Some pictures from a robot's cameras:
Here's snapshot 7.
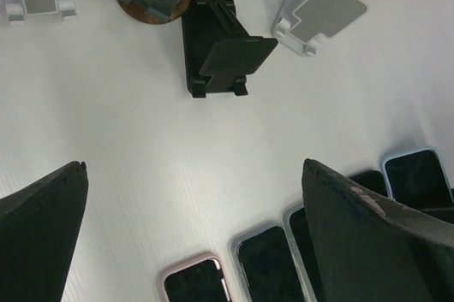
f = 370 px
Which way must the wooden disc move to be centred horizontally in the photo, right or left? right
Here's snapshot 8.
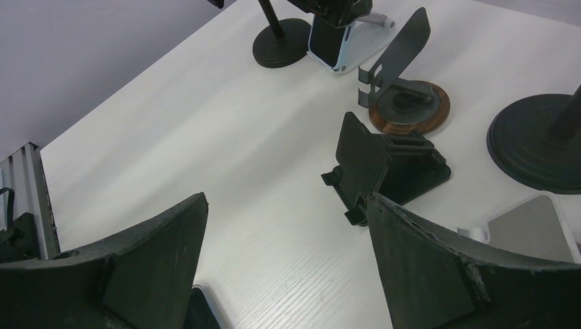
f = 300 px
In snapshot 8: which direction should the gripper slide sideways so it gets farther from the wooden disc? left
